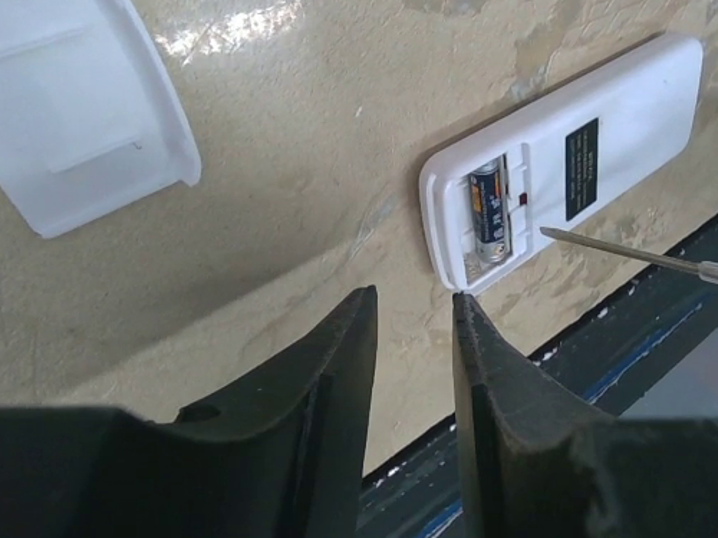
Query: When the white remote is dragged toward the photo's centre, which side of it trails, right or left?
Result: Right.
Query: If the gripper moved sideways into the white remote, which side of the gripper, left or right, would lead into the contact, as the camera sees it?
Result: Right.
